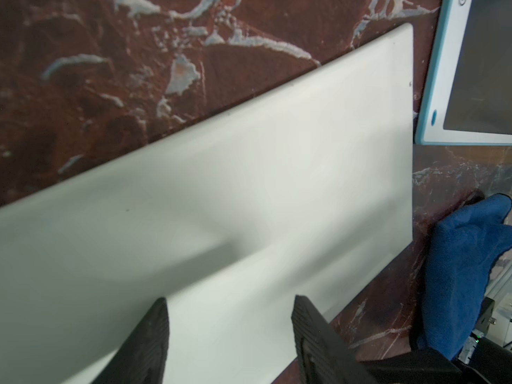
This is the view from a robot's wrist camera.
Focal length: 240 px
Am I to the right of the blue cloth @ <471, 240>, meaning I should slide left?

no

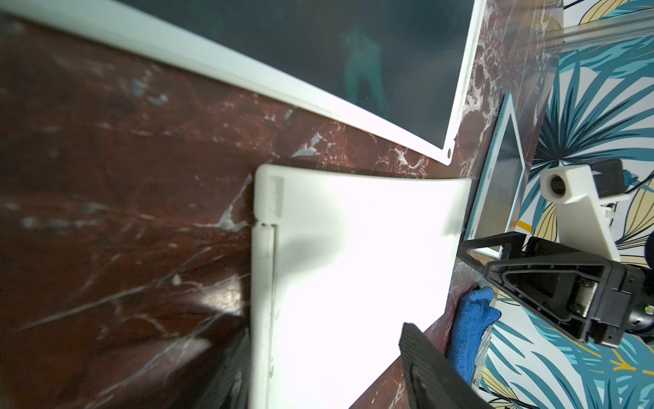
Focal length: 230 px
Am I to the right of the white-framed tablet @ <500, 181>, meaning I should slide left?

no

